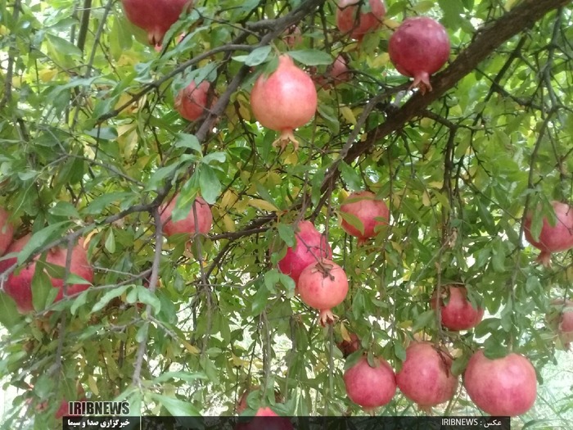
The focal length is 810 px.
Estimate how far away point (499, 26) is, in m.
1.07
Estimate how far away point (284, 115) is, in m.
0.91
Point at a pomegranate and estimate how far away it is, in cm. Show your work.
Location: (284, 100)
Edge pixels: (282, 148), (286, 55)
Size in pixels = √((286 − 282)² + (148 − 55)²) = 93 px
True size ≈ 10.5 cm
Distance = focal length × true size ÷ size in pixels = 810 × 10.5 ÷ 93 = 91.5 cm
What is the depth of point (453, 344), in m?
1.18
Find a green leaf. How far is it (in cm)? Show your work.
Location: (41, 239)
Edge pixels: (18, 258), (68, 221)
Size in pixels = √((68 − 18)² + (258 − 221)²) = 62 px
True size ≈ 6.6 cm
Distance = focal length × true size ÷ size in pixels = 810 × 6.6 ÷ 62 = 86.2 cm
